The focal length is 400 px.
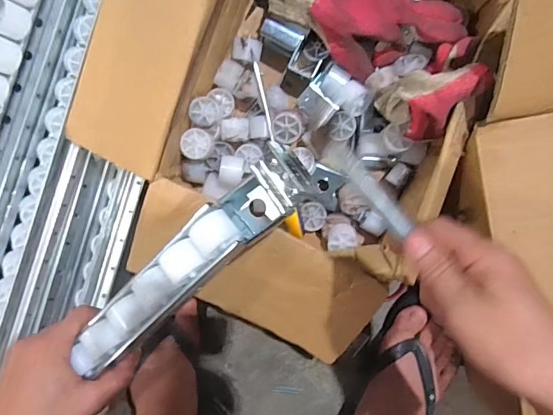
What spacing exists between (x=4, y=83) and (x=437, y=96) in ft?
1.430

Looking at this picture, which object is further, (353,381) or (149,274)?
(353,381)

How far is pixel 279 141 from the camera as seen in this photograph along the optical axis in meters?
0.461

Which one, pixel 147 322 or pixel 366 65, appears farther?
pixel 366 65

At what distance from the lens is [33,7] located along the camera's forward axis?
406 mm

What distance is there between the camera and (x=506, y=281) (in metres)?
0.236

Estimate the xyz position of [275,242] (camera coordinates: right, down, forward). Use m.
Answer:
(-0.001, 0.035, 0.405)

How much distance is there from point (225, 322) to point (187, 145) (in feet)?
0.784

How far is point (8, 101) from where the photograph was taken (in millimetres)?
421

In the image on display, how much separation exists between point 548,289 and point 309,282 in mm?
222

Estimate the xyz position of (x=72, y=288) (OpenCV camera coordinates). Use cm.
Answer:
(-25.3, 9.9, 50.3)

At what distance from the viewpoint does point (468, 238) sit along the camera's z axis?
257mm

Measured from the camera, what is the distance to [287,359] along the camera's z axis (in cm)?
53.5

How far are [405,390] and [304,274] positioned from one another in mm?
197

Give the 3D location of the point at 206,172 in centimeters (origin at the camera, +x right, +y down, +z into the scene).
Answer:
(-8.5, -4.3, 48.2)

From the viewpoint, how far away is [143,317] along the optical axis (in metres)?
0.337

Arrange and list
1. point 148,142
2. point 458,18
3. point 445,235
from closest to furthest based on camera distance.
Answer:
point 445,235, point 148,142, point 458,18

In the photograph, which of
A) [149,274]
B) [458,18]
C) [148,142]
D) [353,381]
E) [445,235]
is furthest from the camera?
[353,381]

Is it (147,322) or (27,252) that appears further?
(27,252)

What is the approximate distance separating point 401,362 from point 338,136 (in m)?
0.281

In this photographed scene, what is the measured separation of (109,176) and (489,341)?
1.414 ft

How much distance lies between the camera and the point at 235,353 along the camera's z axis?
540mm

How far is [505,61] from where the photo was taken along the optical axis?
1.050 feet
